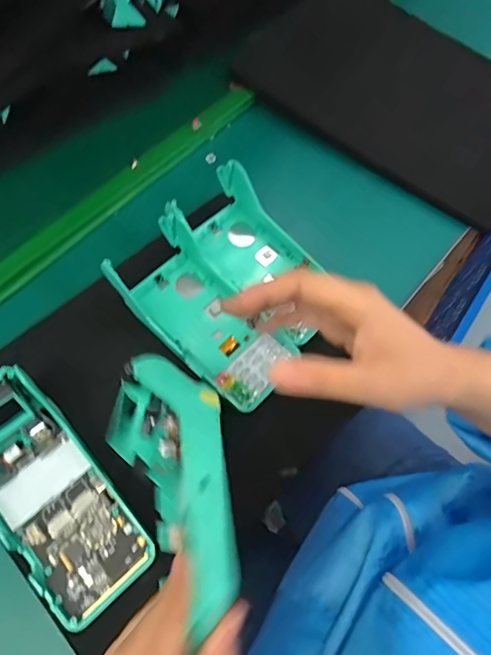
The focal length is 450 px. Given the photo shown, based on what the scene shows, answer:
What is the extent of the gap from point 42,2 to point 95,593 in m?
0.553

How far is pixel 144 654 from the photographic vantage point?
0.205m

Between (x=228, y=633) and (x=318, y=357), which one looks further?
(x=318, y=357)

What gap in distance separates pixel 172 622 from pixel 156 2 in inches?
19.49

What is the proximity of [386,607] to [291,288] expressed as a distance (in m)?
0.193

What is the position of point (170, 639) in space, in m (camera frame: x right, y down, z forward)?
(-0.034, 0.143, 0.206)

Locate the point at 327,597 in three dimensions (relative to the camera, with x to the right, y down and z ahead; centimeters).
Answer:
(6.4, 20.9, 34.7)

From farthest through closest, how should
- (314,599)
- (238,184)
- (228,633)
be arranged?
(238,184) > (314,599) > (228,633)

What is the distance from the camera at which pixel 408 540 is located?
351mm

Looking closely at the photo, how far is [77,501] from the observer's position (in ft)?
1.080

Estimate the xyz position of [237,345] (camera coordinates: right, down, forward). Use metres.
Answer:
(-0.007, 0.016, 0.392)

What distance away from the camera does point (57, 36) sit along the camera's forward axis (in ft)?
1.574

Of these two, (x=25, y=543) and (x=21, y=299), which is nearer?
(x=25, y=543)

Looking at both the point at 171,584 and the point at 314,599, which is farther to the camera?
the point at 314,599

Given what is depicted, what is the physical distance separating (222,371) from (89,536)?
157mm

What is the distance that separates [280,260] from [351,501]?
247 millimetres

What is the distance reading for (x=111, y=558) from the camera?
0.314m

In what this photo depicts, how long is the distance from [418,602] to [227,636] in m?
0.104

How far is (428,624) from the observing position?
231mm

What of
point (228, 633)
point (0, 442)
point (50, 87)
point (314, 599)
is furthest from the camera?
point (50, 87)

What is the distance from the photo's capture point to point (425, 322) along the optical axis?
1213 mm

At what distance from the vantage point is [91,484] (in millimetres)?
334

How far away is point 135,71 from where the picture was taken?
1.682ft
